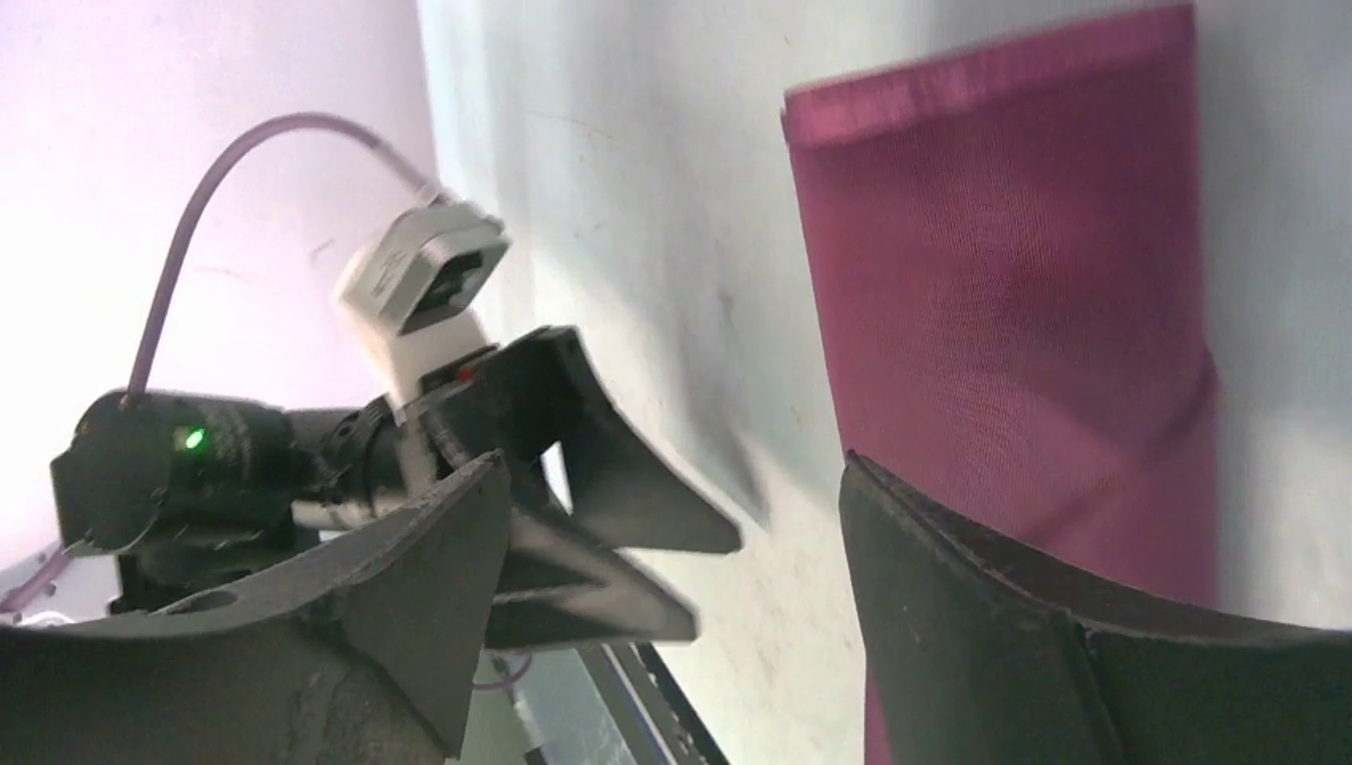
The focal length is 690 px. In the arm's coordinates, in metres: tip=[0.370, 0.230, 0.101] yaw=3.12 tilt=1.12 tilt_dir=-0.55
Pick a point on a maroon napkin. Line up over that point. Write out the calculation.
Maroon napkin: pixel (997, 160)
Going straight down, the gripper lands at: (949, 382)
Offset right in the image ≈ 0.025 m
Offset up in the image ≈ 0.063 m
Image right, in the arm's axes = (cos(yaw), sin(yaw)) = (cos(3.12), sin(3.12)) = (-1.000, 0.022)
Image up, in the arm's axes = (-sin(yaw), cos(yaw)) = (-0.022, -1.000)
Move = offset right * image right + offset up * image up = 0.025 * (-1.000, 0.022) + 0.063 * (-0.022, -1.000) = (-0.026, -0.062) m
Goal = tip + move = (0.370, 0.230) + (-0.026, -0.062) = (0.344, 0.168) m
Length of the move = sqrt((-0.026)^2 + (-0.062)^2) = 0.067 m
Lined up before moving (within 0.02 m)? 0.067 >= 0.02, so no
